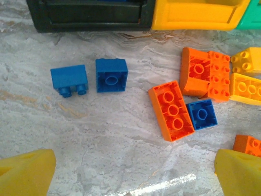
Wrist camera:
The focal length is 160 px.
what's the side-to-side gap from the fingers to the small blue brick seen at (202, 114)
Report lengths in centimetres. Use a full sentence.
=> The left/right gap between the gripper fingers and the small blue brick seen at (202, 114) measures 8.2 centimetres to the right.
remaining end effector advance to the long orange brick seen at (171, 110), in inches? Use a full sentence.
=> Along the gripper's pointing direction, the long orange brick seen at (171, 110) lies ahead of the fingertips by 3.7 inches.
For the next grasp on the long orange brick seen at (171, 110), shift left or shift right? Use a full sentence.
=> The lateral correction needed for the long orange brick seen at (171, 110) is to the right.
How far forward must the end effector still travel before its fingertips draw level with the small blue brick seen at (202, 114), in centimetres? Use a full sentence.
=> Depth-wise, along the approach, the small blue brick seen at (202, 114) lies in front of the fingers by 9.6 centimetres.
